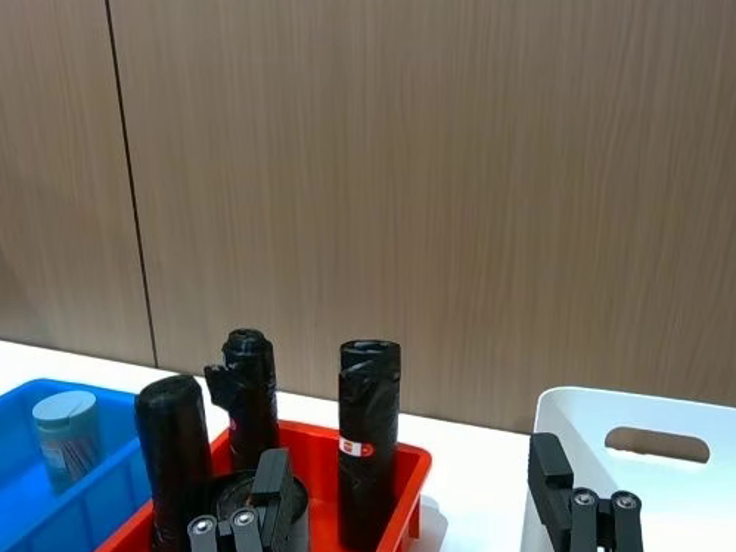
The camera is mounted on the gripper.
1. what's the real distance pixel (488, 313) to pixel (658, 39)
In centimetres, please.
The distance is about 28.6 centimetres.
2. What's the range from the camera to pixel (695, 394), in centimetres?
Approximately 53.2 centimetres.
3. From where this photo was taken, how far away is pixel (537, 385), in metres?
I'd say 0.587 metres.
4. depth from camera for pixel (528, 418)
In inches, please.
About 23.7 inches.
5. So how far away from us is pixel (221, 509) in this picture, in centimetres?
Close to 27.0 centimetres.
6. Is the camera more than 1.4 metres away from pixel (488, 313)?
No.
